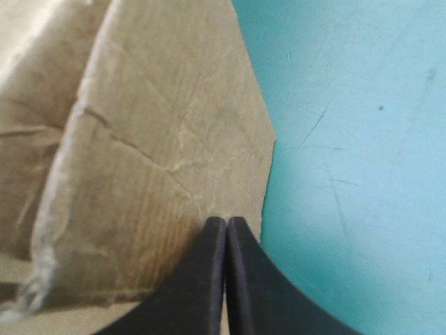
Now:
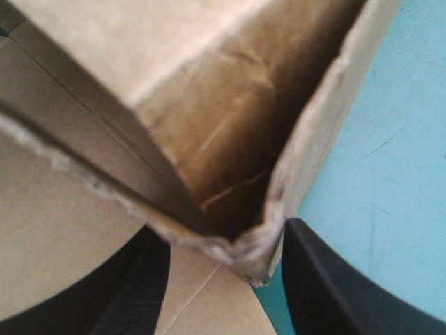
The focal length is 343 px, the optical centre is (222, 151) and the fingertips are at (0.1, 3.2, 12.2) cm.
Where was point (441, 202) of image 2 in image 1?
[391, 153]
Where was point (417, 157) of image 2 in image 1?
[355, 119]
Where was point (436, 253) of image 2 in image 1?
[403, 203]
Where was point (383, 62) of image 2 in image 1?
[293, 43]
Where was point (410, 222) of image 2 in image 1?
[369, 182]
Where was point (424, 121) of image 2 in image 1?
[348, 83]
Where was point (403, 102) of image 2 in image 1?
[324, 73]
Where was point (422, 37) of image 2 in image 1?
[320, 6]
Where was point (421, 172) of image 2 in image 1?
[364, 131]
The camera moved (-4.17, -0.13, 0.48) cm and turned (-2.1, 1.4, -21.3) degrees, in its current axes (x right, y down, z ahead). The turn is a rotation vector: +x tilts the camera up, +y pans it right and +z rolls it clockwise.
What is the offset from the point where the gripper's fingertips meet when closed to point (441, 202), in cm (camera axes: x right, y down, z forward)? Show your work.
Same point in image 1: (391, 153)
Lens distortion: small
Corrected for the turn = (391, 153) rotated by (2.1, -1.4, 21.3) degrees = (371, 200)
Parallax in x = 371 - 441 = -70 px
Pixels from centre = 371 - 222 = 149 px
Depth = (focal length * move right - pixels from centre * move ahead) / parallax = (343 * (-4.17) - 149 * 0.48) / (-70) = (-1430.31 - 71.52) / (-70) = -1501.83 / (-70) = 21.5 cm
Right of the camera: about 13.6 cm
Down from the camera: about 3.2 cm
Offset = (right, down, depth) - fingertips = (13.6, 3.2, 21.5) - (0.1, 3.2, 12.2) = (13.5, 0.0, 9.3) cm
Between the fingers? no
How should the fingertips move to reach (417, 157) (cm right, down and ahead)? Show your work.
Same point in image 1: (355, 119)
Lens distortion: small
Corrected for the turn = (355, 119) rotated by (2.1, -1.4, 21.3) degrees = (351, 156)
Parallax in x = 351 - 417 = -66 px
Pixels from centre = 351 - 222 = 129 px
Depth = (focal length * move right - pixels from centre * move ahead) / parallax = (343 * (-4.17) - 129 * 0.48) / (-66) = (-1430.31 - 61.92) / (-66) = -1492.23 / (-66) = 22.6 cm
Right of the camera = (x - centre x) * depth / focal length = (417 - 222) * 22.6 / 343 = 12.8 cm
Down from the camera = (y - centre y) * depth / focal length = (157 - 151) * 22.6 / 343 = 0.4 cm
Offset = (right, down, depth) - fingertips = (12.8, 0.4, 22.6) - (0.1, 3.2, 12.2) = (12.7, -2.8, 10.4) cm
Between the fingers? no
